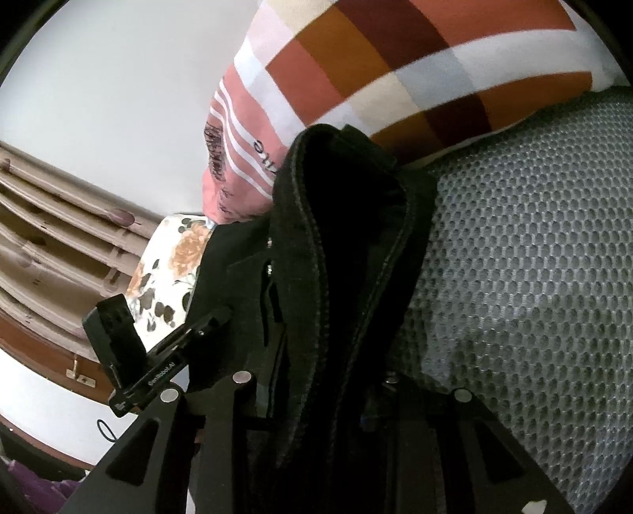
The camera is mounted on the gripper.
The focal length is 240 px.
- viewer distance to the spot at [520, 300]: 3 inches
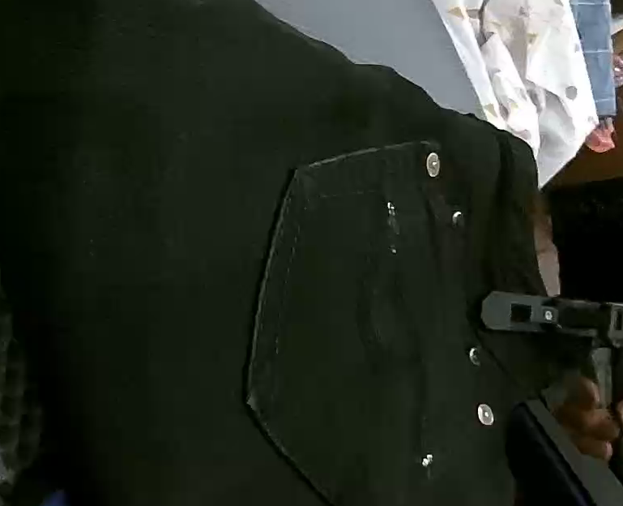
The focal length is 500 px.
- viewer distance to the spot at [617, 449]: 11 inches
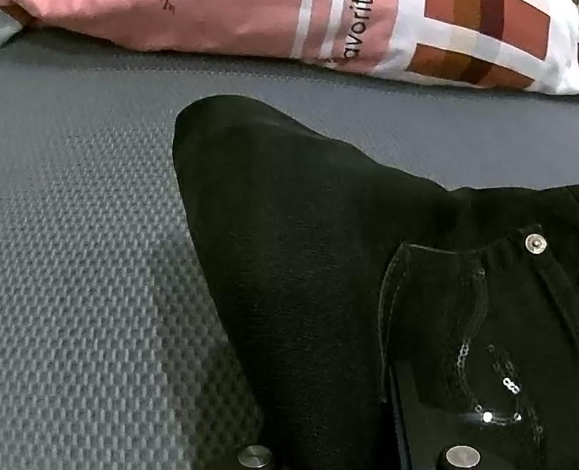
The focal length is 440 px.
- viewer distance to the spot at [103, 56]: 13 inches
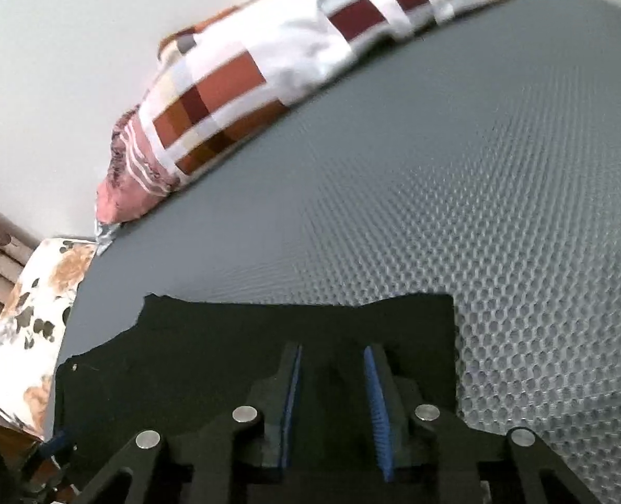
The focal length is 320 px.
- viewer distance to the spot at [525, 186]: 6 inches
